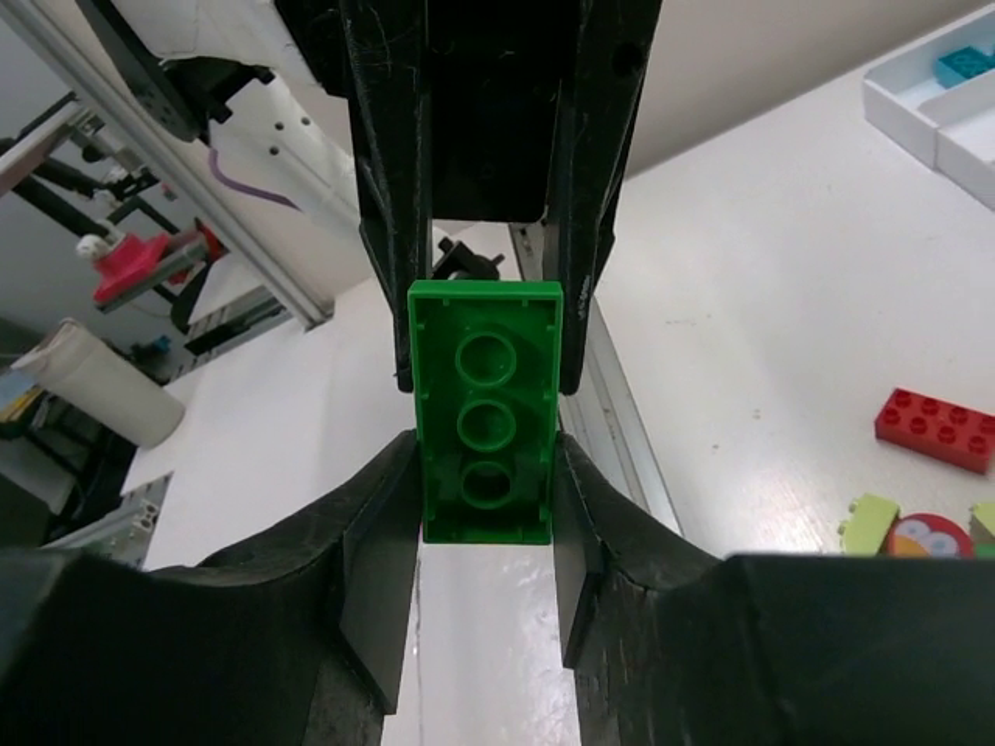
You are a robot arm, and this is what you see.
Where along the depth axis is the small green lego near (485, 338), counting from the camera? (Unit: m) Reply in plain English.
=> The small green lego near (485, 338) appears at a camera distance of 0.130m.
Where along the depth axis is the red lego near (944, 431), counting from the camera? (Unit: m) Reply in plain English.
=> The red lego near (944, 431) appears at a camera distance of 0.370m.
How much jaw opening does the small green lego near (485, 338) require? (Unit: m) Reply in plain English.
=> Width-wise, the small green lego near (485, 338) comes in at 0.031m.
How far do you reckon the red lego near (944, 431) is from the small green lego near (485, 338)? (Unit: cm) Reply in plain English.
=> Measured in 3D, the distance from the red lego near (944, 431) to the small green lego near (485, 338) is 36.5cm.
